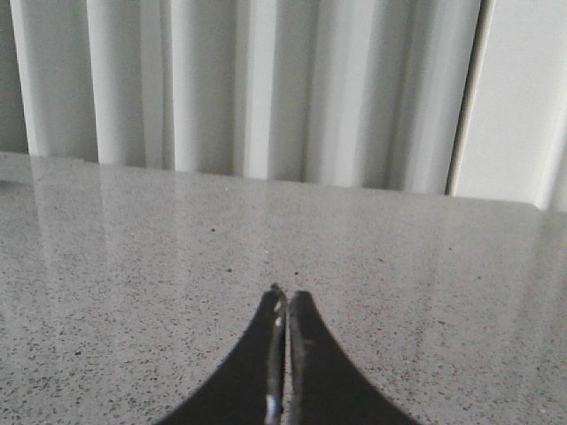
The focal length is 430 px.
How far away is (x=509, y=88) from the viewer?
582 millimetres

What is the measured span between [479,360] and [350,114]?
1.356 ft

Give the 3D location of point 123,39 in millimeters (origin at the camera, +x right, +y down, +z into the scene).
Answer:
(-241, -242, 646)

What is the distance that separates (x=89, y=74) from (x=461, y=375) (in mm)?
647

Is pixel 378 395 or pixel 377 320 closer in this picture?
pixel 378 395

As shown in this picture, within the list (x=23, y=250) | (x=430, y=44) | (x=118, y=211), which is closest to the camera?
(x=23, y=250)

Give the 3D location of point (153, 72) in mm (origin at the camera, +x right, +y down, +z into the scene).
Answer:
(-201, -198, 659)

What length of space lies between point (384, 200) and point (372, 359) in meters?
0.34

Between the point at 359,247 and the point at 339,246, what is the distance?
20mm

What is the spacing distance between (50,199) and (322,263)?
340mm

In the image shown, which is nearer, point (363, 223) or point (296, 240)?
point (296, 240)

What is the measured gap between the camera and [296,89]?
635 millimetres

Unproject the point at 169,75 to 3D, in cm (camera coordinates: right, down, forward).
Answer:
(-17.5, -19.0, 65.0)

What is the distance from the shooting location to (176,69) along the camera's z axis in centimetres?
63.7

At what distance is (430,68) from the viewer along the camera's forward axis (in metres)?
0.60

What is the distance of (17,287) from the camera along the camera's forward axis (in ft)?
1.11

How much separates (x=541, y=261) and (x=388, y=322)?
0.22 m

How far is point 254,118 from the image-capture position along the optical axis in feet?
2.13

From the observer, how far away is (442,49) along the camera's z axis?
1.917ft

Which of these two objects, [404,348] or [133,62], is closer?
[404,348]

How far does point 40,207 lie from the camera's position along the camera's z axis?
496 mm

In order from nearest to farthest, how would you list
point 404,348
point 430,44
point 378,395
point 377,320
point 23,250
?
1. point 378,395
2. point 404,348
3. point 377,320
4. point 23,250
5. point 430,44

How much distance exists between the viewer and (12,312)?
308mm
